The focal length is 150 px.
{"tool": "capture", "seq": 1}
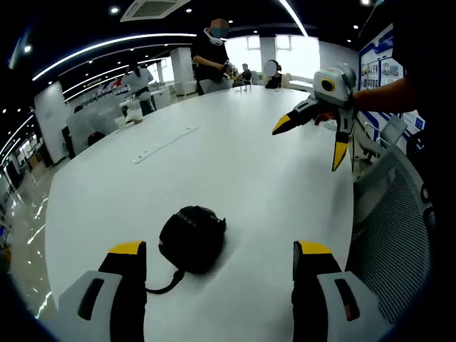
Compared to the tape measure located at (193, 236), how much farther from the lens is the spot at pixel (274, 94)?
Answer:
40.9 inches
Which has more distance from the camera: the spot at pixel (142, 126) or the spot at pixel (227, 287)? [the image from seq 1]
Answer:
The spot at pixel (142, 126)
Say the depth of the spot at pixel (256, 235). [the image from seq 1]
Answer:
9.2 inches
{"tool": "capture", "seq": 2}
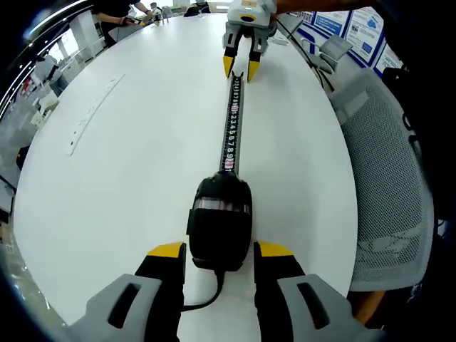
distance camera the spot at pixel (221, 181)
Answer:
4.2 inches
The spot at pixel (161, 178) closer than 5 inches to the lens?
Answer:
No
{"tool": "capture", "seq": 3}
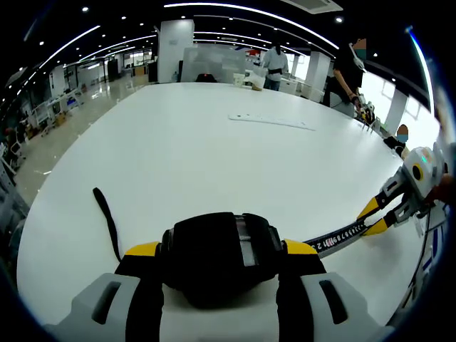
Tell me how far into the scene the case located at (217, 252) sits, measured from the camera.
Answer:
2.8 inches
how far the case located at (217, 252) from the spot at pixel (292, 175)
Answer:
8.8 inches
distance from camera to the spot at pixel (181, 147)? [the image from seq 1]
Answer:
19.3 inches
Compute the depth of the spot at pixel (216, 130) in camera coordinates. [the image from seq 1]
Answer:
22.6 inches
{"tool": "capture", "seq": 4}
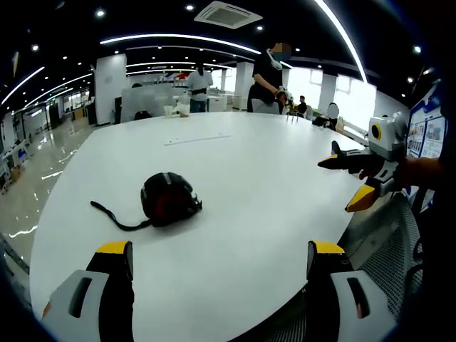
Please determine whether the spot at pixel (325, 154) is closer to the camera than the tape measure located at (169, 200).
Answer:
No
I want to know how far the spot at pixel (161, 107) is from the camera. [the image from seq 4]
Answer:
43.8 inches
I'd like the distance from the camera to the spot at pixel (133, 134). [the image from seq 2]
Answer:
8.9 inches
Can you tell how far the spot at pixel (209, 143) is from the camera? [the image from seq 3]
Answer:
11.7 inches
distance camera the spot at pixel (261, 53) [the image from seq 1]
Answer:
165.3 inches
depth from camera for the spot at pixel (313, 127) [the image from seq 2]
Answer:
9.6 inches
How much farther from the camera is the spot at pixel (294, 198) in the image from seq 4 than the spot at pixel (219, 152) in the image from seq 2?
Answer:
5.1 inches
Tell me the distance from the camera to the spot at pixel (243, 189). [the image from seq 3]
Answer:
8.6 inches
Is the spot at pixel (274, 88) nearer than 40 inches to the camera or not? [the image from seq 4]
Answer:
No
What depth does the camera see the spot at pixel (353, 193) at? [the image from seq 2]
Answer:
7.8 inches
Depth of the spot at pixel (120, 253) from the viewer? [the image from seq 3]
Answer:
4.8 inches
